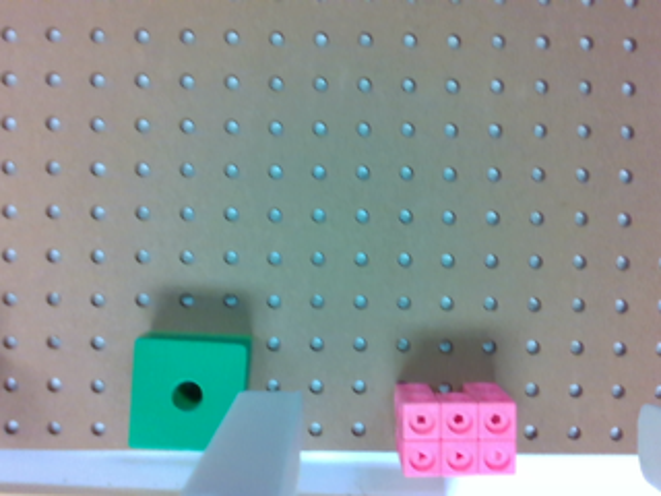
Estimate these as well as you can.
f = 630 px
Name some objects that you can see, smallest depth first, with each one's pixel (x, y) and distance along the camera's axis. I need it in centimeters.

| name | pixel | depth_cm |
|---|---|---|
| pink plastic block | [418, 412] | 33.2 |
| pink plastic block | [457, 410] | 33.2 |
| pink plastic block | [496, 410] | 33.2 |
| pink plastic block | [459, 457] | 33.4 |
| pink plastic block | [418, 457] | 33.5 |
| pink plastic block | [496, 457] | 33.6 |
| green cube | [182, 385] | 35.8 |

